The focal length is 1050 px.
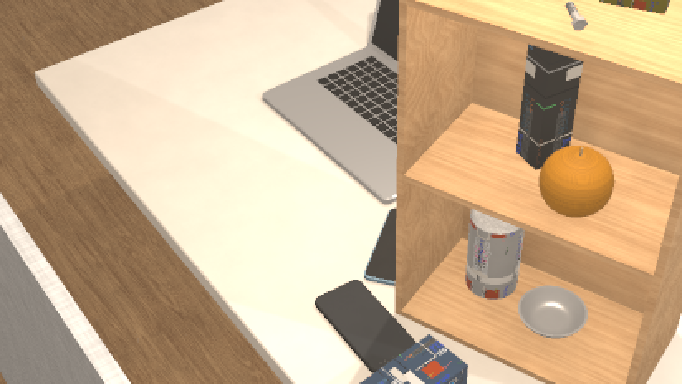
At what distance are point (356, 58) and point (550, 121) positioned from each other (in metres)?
0.649

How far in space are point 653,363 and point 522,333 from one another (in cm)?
15.6

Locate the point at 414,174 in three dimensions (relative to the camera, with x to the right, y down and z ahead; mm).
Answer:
(82, -19, 1171)

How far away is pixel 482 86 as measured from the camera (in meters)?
1.243

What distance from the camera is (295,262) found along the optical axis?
4.595 ft

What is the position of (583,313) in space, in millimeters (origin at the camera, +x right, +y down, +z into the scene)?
(295, 149, 1286)

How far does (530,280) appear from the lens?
1353 millimetres

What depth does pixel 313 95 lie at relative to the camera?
1.661m

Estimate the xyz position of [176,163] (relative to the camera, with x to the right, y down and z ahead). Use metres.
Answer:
(-0.246, -0.043, 1.563)

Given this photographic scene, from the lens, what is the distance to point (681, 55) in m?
0.936

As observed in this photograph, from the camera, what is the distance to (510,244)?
1.264 m

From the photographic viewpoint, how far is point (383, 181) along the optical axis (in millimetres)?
1501

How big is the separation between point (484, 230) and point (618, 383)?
0.770 feet

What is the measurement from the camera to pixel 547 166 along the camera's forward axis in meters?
1.090

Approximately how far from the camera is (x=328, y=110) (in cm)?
163.1

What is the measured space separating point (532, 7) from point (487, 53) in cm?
21.0
